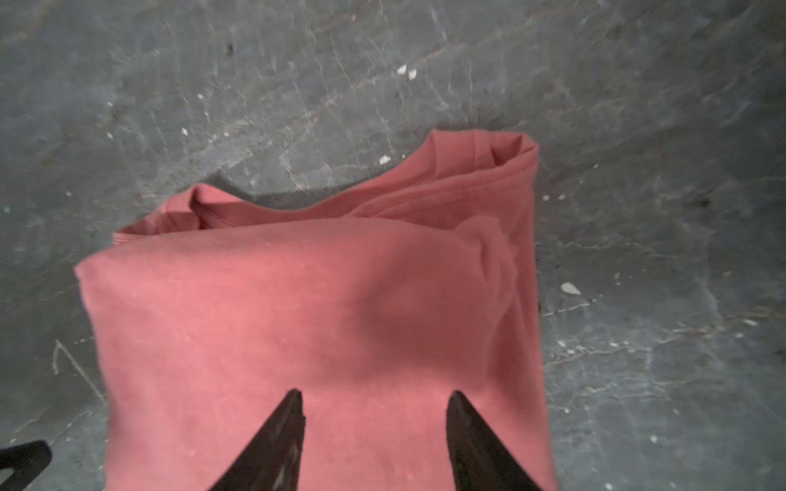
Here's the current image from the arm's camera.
Prompt: Please give the horizontal and the vertical move that line up the jaws with the fabric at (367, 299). Measure in cm.
Response: Correction is 0.3 cm left and 0.9 cm up.

Prompt: From the tips of the fingers, how far forward along the approach axis is the fabric, in cm?
Response: 4.2 cm in the pointing direction.

